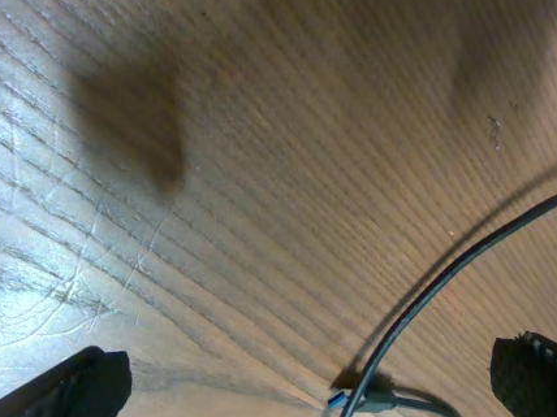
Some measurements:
The range from the camera to the spot at pixel 530,244 is 18.8 centimetres.
In this image, the depth of the spot at pixel 332,168 is roughly 14.2 centimetres.
The camera's distance to the spot at pixel 225,290 comes out to 15.0 centimetres.
The spot at pixel 262,9 appears at a camera distance of 11.5 centimetres.
